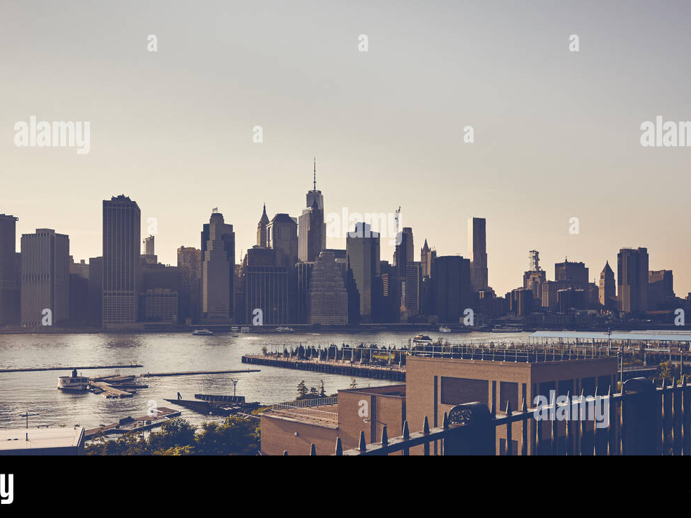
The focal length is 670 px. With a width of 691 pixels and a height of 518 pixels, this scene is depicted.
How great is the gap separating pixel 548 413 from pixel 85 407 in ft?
252

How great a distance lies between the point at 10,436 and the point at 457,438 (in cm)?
2461

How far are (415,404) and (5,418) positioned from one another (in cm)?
5210

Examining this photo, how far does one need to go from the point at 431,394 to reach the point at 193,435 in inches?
608

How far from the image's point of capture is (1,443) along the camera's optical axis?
2483 centimetres

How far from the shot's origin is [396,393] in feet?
120

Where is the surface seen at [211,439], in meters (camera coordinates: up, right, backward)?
(-10.66, -7.91, -39.71)

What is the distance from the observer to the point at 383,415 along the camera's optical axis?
33.0 m

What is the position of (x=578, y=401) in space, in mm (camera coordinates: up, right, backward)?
(-2895, 4740, -13442)

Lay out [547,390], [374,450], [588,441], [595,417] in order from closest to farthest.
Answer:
[374,450], [595,417], [588,441], [547,390]

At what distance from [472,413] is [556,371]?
20.8 m

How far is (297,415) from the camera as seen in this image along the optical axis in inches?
1460

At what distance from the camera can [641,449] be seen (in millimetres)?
16517

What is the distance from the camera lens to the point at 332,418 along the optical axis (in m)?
35.7

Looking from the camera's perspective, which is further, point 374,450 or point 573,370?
point 573,370

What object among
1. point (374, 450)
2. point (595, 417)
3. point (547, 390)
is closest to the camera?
point (374, 450)

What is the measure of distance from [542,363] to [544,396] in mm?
1507

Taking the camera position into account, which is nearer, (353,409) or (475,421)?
(475,421)

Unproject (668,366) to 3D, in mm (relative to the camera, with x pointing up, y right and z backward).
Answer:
(-11254, 33870, -69074)

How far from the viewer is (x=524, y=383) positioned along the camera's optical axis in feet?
103

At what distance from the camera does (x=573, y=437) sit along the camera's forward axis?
19.8 m

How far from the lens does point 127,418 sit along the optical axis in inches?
2586

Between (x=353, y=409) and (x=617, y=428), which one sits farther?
(x=353, y=409)
